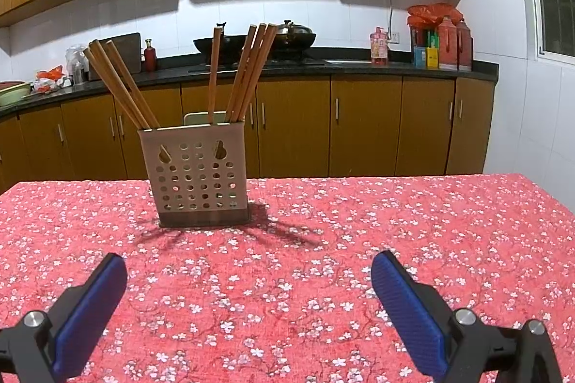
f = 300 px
Prompt: Where should a robot be, right or left of the perforated utensil holder @ <195, 166>, to pull it away from the side edge of the picture it's nearest?
Response: right

Prompt: Which half of the photo would you search to find the perforated utensil holder @ <195, 166>, right or left?
Response: left

